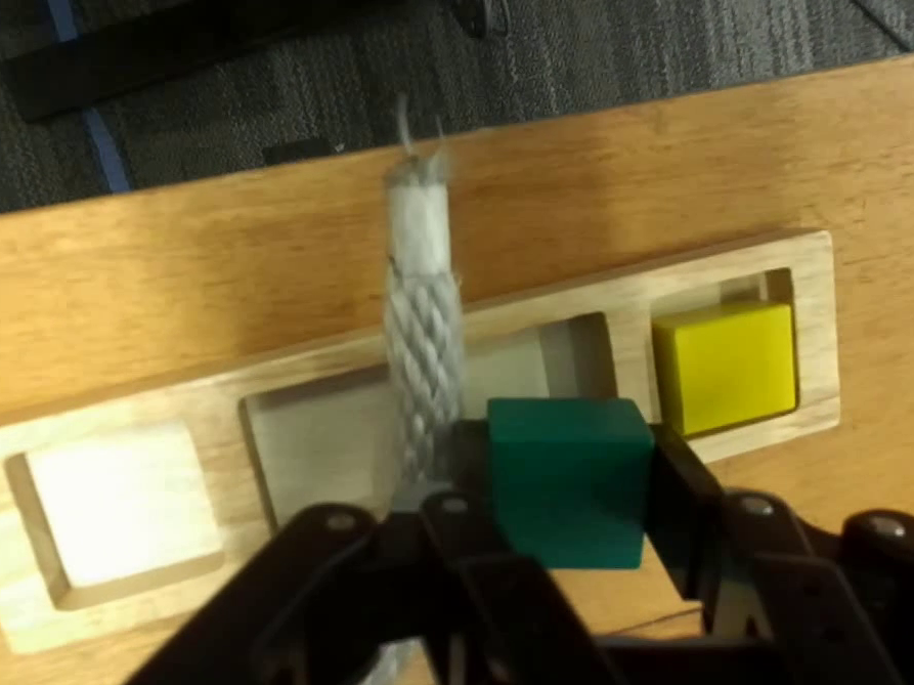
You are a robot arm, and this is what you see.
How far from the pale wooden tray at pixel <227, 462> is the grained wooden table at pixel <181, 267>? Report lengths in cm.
4.5 centimeters
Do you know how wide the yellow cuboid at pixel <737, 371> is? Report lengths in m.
0.036 meters
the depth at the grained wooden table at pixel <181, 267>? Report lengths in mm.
170 millimeters
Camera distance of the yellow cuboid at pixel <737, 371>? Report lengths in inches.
7.4 inches
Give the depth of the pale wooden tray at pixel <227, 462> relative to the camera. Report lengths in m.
0.173 meters
